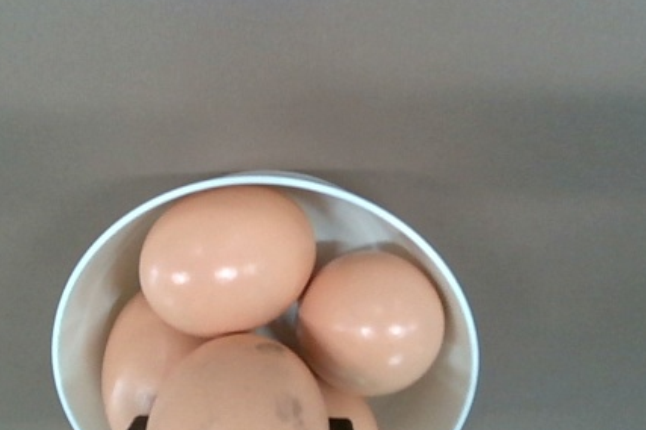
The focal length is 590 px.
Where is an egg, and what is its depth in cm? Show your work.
Location: (227, 256)
Edges: (140, 274), (315, 246)
Size in the image = sqrt((315 - 140)^2 + (274 - 246)^2) = 177 px
Actual size: about 4.7 cm
Distance from the camera = focal length * actual size / size in the image = 590 * 4.7 / 177 = 15.7 cm
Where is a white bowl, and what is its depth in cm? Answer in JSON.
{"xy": [422, 417], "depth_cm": 17.7}
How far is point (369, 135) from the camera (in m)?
0.18
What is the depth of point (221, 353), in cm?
14.3
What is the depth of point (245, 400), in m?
0.13
